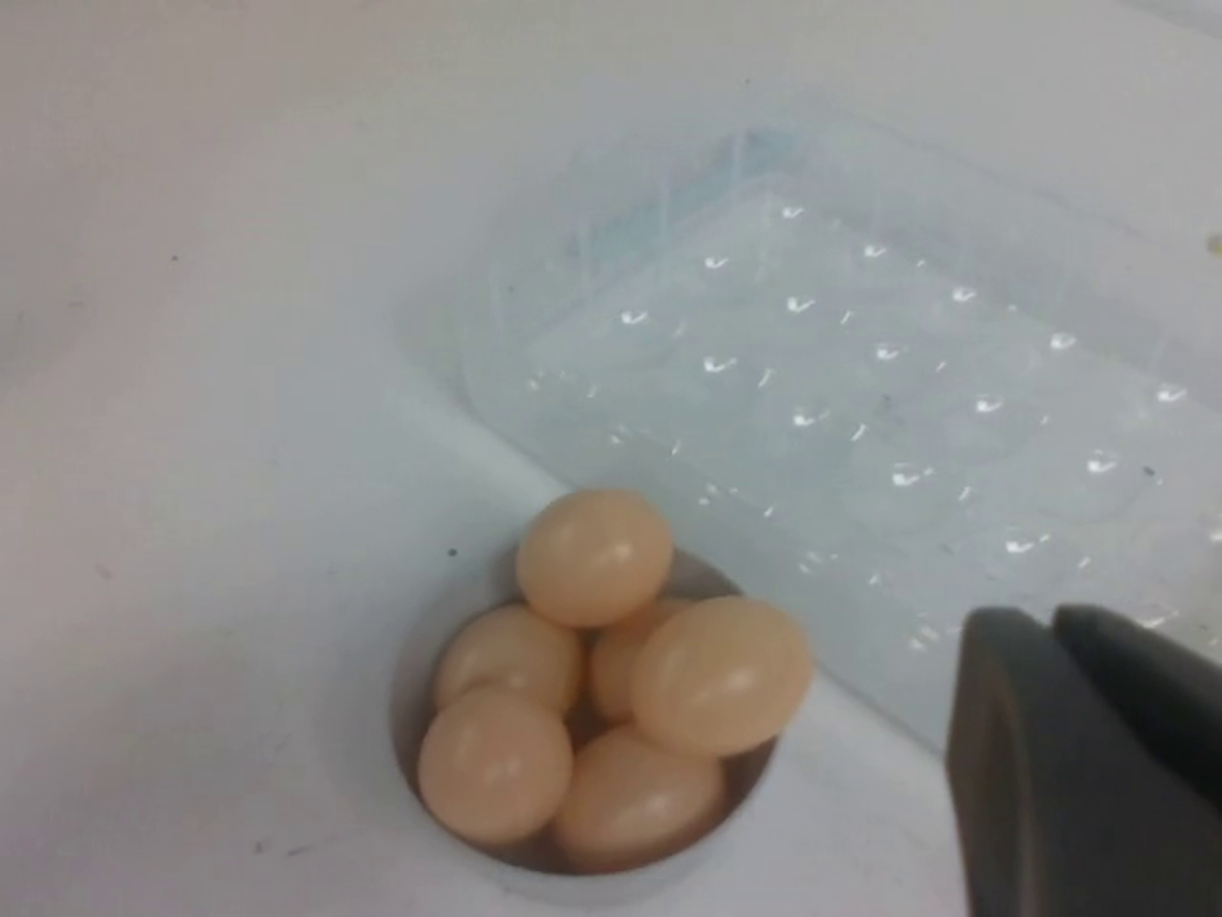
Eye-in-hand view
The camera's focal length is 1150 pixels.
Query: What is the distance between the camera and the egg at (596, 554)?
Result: approx. 342 millimeters
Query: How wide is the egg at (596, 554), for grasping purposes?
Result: approx. 49 millimeters
